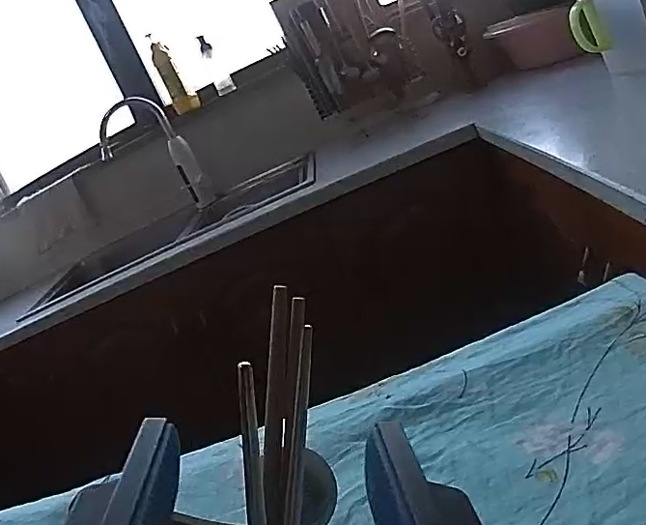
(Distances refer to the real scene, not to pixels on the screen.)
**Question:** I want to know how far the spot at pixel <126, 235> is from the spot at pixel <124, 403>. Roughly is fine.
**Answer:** 59 cm

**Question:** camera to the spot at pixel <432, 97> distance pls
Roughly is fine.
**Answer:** 148 cm

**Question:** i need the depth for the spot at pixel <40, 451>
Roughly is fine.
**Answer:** 136 cm

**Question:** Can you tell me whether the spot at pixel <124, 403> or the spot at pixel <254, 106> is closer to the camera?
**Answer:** the spot at pixel <124, 403>

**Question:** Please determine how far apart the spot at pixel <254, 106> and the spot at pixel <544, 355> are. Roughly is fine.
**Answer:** 134 cm

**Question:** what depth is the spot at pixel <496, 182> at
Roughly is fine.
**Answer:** 115 cm

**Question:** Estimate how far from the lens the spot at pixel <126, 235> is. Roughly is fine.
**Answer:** 172 cm

